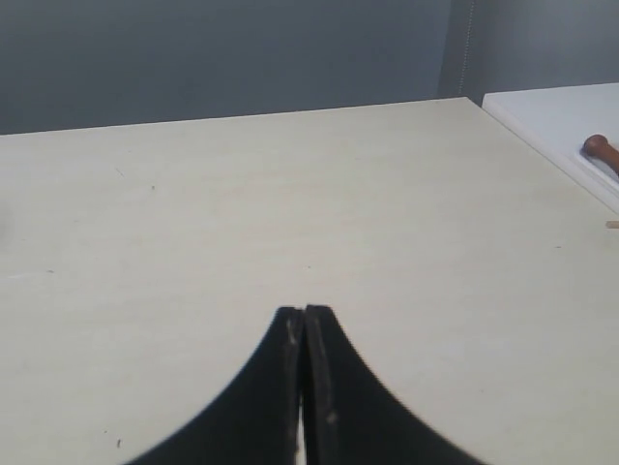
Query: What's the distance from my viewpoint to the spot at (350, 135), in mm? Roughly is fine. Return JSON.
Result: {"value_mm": 608}
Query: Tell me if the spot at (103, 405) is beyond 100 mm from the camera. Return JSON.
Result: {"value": true}
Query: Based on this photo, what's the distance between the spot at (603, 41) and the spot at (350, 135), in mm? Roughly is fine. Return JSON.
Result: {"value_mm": 774}
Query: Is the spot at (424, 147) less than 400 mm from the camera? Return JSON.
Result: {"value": false}
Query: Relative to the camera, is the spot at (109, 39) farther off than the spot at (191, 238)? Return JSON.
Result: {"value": true}
